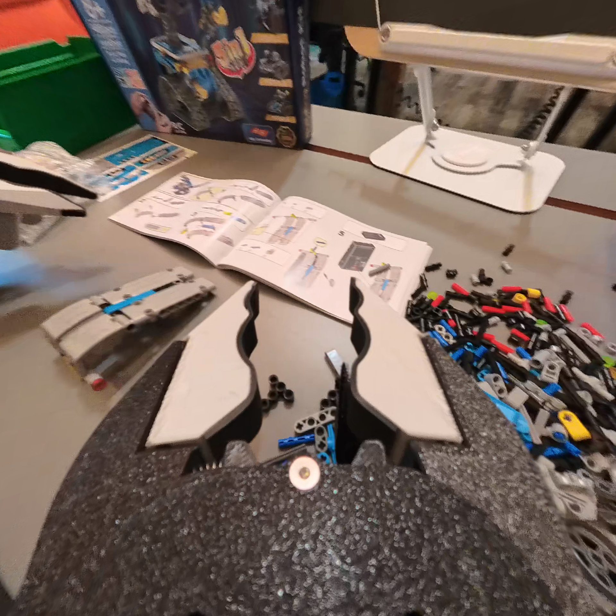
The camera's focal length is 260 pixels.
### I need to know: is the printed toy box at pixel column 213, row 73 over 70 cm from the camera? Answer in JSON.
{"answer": false}

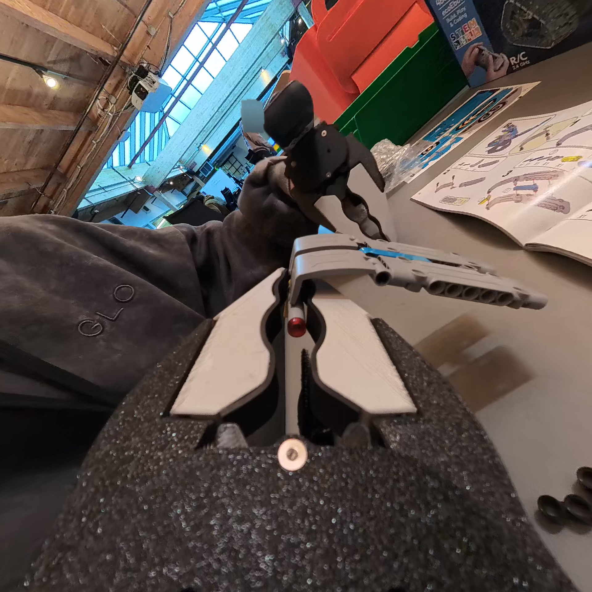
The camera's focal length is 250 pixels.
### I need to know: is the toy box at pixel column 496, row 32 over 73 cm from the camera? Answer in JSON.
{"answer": false}

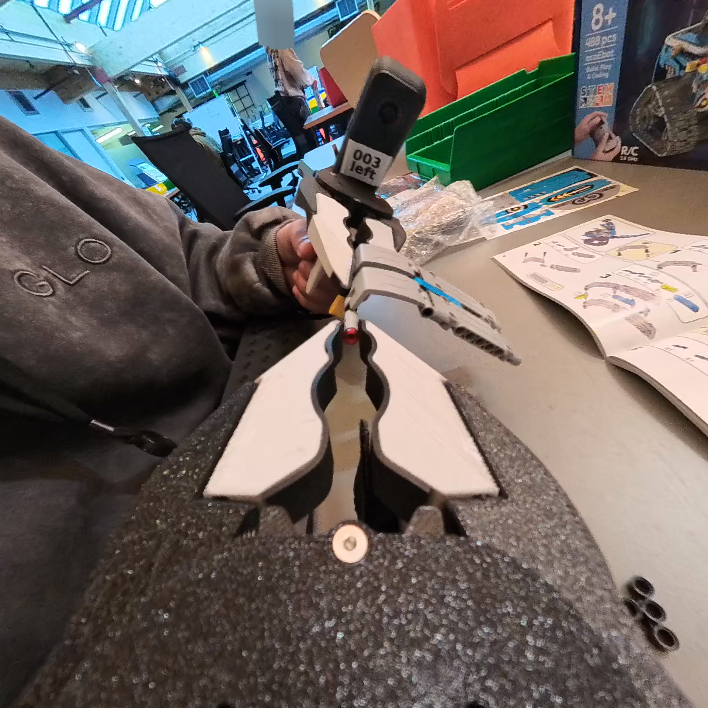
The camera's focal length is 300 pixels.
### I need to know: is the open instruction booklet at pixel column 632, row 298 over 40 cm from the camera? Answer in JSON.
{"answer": false}

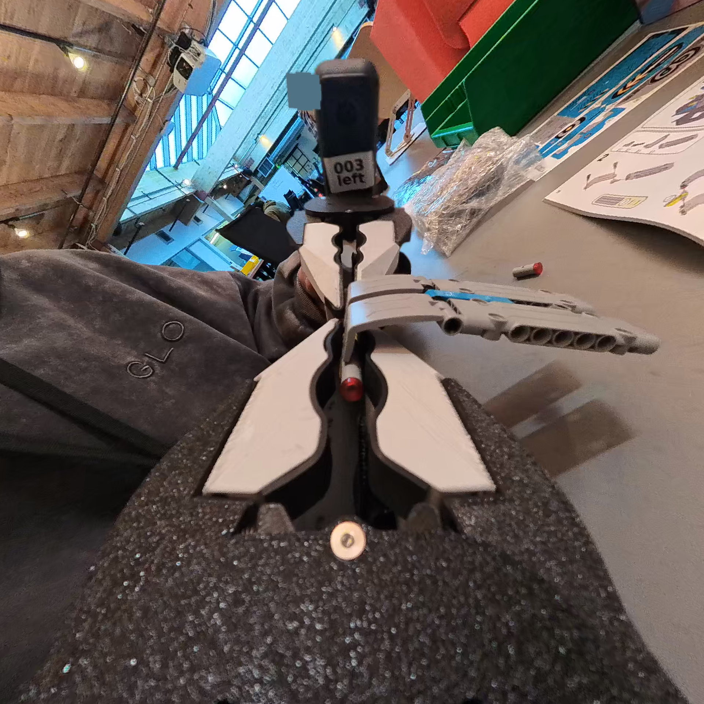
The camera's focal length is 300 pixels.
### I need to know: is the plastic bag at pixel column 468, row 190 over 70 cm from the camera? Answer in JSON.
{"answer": false}

